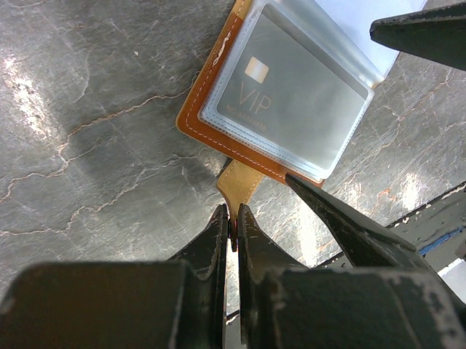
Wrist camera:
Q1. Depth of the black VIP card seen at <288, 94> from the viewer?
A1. ~0.147 m.

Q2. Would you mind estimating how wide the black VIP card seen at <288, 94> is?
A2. ~0.053 m.

